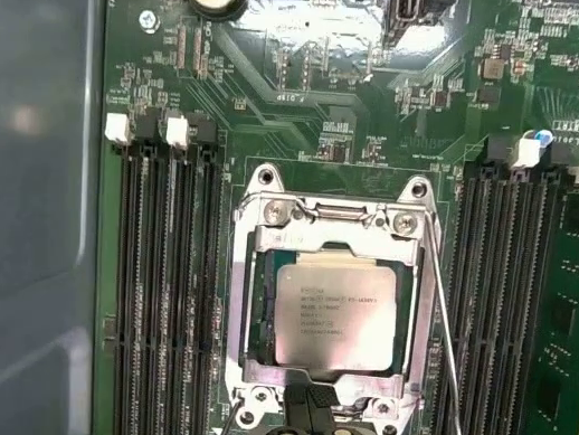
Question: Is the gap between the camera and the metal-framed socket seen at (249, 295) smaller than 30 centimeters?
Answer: Yes.

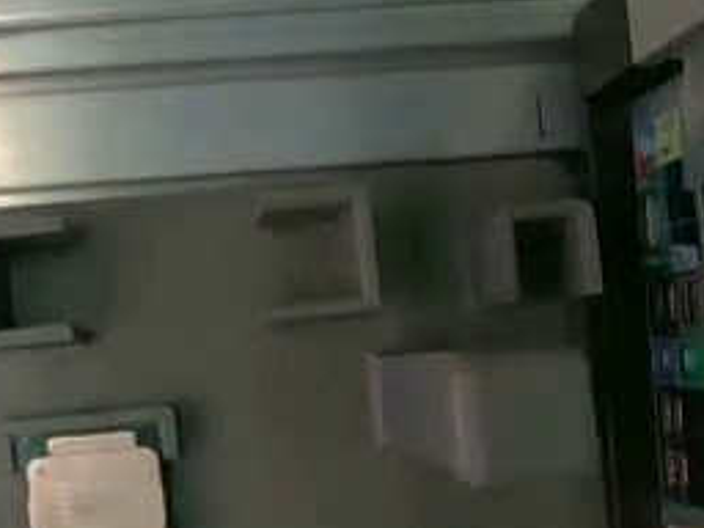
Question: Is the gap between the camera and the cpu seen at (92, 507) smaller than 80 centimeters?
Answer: Yes.

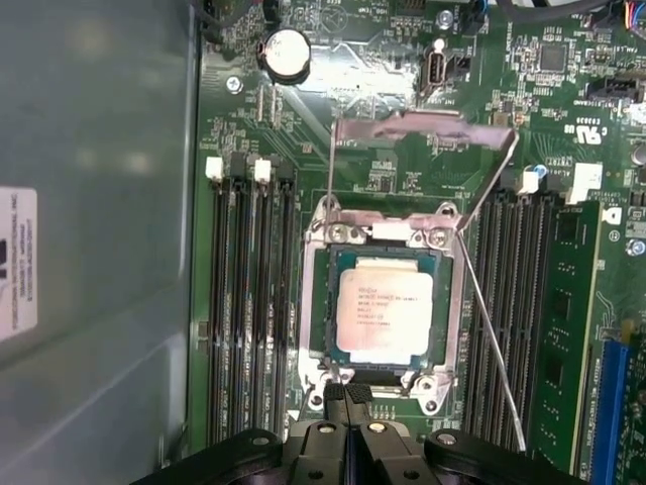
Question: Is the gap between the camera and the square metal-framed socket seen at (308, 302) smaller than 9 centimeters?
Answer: No.

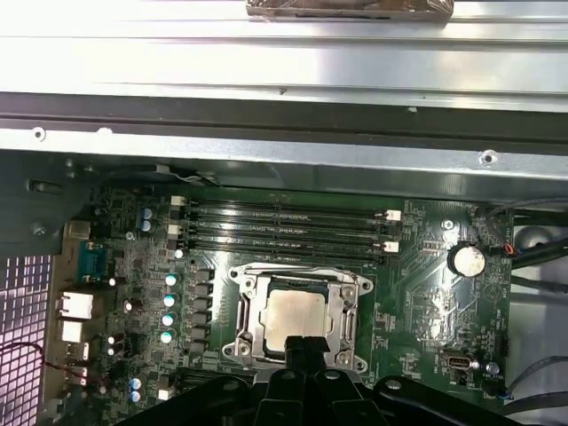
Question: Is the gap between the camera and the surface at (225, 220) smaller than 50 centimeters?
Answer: Yes.

